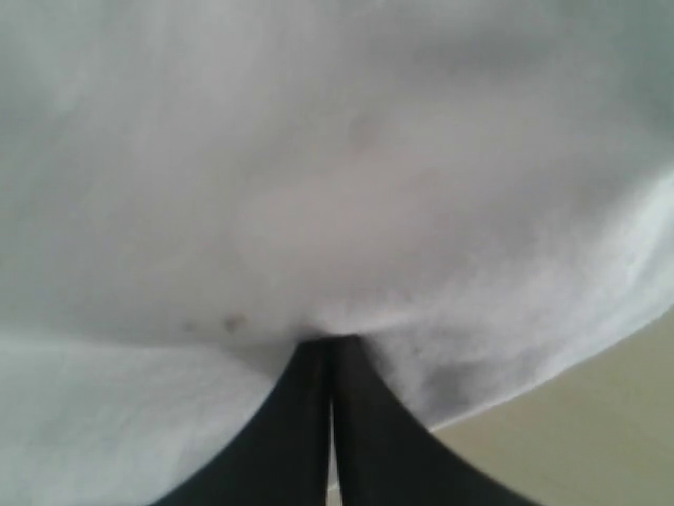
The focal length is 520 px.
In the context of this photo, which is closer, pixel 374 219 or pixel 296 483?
pixel 296 483

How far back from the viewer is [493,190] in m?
0.111

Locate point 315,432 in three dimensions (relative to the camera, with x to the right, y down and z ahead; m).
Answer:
(-0.003, 0.031, 0.080)

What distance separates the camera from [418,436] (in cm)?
7.5

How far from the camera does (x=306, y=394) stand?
0.290 feet

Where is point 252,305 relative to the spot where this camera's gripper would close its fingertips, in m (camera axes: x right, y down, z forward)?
(-0.018, -0.015, -0.005)

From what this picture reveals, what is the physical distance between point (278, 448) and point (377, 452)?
1.4cm

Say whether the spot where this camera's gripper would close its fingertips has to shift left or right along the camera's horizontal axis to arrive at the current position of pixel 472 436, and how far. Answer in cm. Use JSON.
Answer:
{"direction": "right", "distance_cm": 3.4}

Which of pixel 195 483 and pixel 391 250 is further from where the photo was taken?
pixel 391 250

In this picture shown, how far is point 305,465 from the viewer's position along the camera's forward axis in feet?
0.227

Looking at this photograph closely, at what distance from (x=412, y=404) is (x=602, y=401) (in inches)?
1.67

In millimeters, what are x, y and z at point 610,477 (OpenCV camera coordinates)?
(66, 59, 125)

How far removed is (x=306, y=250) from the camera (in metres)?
0.113

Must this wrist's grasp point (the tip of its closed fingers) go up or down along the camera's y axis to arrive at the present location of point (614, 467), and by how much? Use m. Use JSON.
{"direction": "down", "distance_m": 0.024}

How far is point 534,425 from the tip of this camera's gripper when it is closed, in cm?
5.0

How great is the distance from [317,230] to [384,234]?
1.5 centimetres

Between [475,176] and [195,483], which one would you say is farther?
[475,176]

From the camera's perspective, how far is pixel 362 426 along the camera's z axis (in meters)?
0.079

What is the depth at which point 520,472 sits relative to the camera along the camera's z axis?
12.9 centimetres

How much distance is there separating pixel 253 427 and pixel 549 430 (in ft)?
0.257

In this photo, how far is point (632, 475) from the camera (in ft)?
0.407

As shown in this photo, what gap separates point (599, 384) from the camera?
0.384 ft

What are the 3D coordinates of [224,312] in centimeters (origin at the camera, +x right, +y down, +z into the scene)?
(-2.5, 1.8, 11.5)

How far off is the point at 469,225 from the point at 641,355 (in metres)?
0.047
